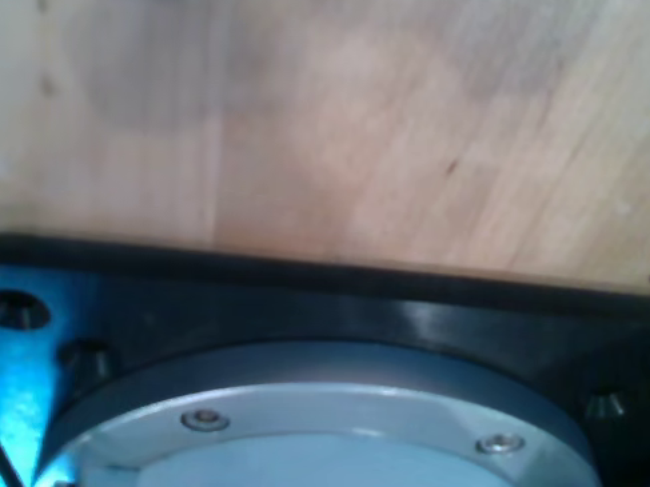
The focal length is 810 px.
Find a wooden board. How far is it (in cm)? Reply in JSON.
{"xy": [419, 59], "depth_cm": 10.7}
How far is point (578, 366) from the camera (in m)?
0.146
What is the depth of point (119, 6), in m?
0.102
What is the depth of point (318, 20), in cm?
10.3
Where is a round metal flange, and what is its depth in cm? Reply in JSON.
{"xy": [334, 412], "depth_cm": 14.1}
